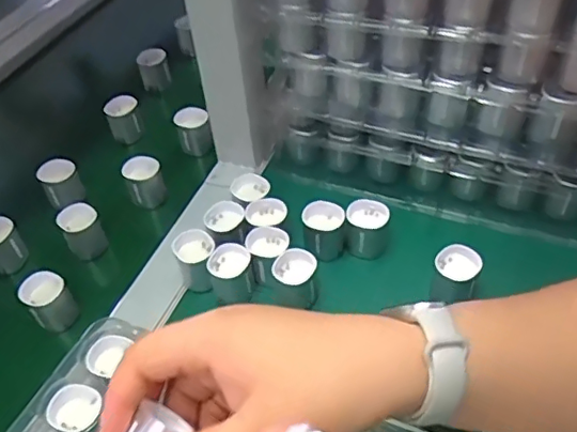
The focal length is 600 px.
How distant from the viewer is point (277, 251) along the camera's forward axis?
17.13 inches

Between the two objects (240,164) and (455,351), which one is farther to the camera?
(240,164)

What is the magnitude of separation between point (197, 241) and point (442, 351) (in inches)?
8.93

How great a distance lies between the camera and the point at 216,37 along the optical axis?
1.456 feet

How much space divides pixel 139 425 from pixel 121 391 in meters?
0.018

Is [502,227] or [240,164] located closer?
[502,227]

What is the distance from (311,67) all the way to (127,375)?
0.859 ft

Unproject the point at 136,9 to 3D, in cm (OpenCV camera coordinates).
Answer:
(-31.2, -42.4, 122.5)

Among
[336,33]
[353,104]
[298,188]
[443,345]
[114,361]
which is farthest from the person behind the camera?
[298,188]

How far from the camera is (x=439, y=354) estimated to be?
25.3cm

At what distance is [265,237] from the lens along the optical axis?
436 millimetres

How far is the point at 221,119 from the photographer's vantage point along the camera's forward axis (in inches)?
19.52

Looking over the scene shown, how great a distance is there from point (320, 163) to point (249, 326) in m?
0.262

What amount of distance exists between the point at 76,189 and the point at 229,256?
6.77 inches

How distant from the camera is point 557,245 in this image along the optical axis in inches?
17.70

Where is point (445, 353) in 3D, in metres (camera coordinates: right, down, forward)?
(0.066, 0.058, 0.254)

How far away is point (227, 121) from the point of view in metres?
0.497

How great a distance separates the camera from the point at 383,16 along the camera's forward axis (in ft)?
1.313

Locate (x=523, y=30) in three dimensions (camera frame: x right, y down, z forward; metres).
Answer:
(0.148, -0.117, 0.376)

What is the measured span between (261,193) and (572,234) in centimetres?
23.9

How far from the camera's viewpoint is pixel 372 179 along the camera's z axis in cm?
49.9

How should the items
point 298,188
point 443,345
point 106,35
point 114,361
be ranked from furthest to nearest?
point 106,35 → point 298,188 → point 114,361 → point 443,345

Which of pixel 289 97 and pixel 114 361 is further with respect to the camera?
pixel 289 97
